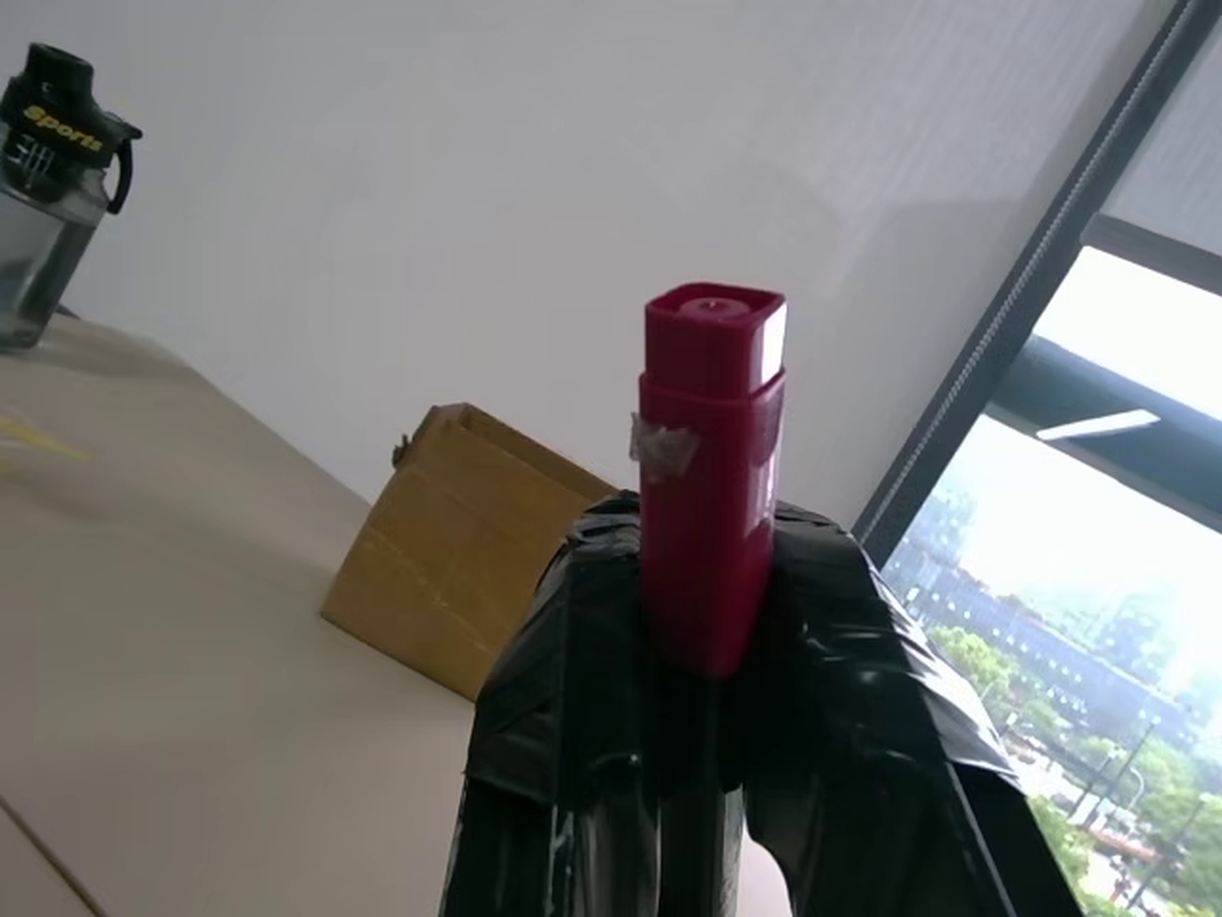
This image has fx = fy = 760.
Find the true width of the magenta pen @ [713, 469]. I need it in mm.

11 millimetres

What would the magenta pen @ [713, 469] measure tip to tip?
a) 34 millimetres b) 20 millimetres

a

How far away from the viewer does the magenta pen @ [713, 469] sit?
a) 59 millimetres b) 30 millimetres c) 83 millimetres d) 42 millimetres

a

